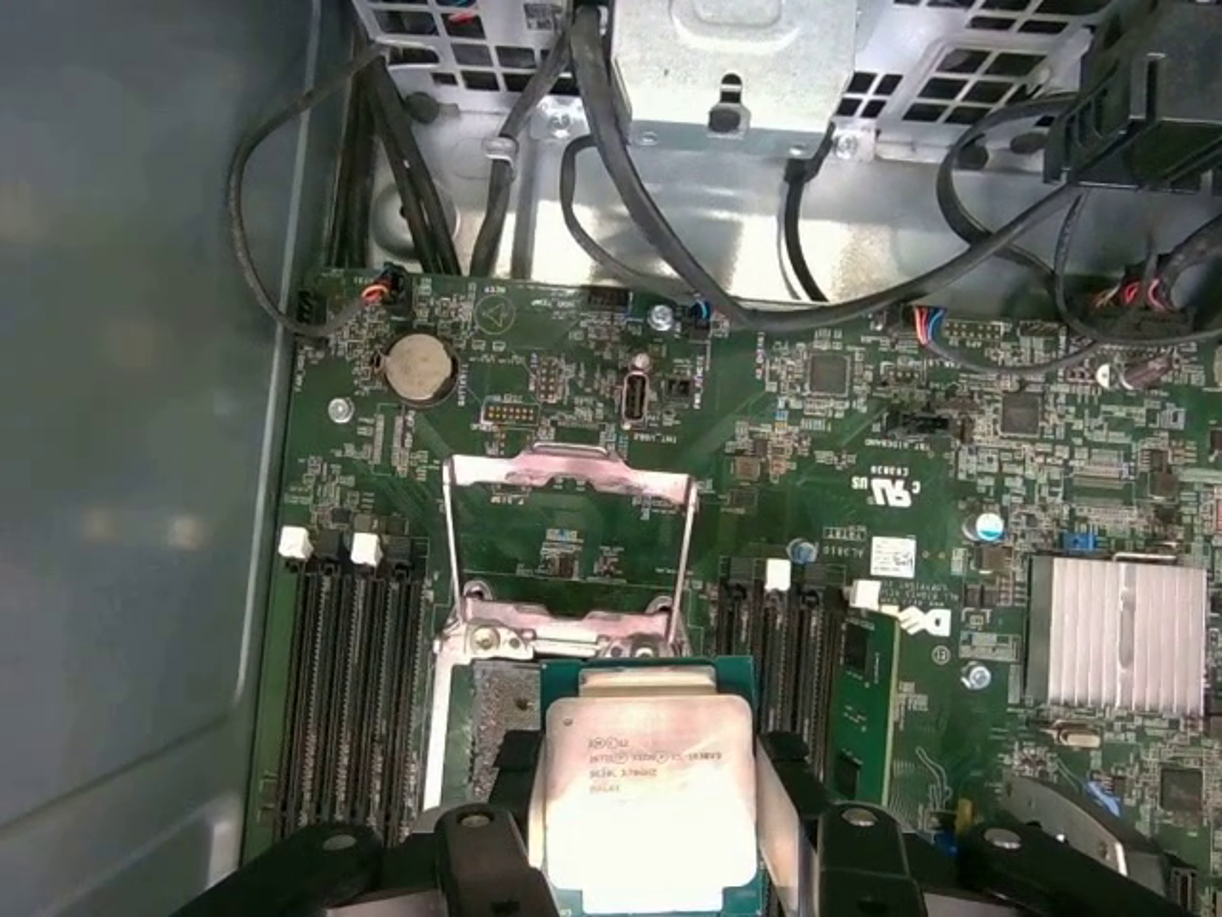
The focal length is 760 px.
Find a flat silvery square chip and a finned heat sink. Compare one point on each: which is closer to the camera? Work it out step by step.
Flat silvery square chip: pixel (640, 784), depth ~ 15.4 cm
Finned heat sink: pixel (1116, 633), depth ~ 20.9 cm
Comparison: 15.4 < 20.9
Answer: flat silvery square chip
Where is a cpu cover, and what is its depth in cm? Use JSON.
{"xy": [569, 467], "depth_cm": 22.4}
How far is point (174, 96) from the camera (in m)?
0.167
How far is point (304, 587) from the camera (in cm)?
22.3
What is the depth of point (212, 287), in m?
0.190
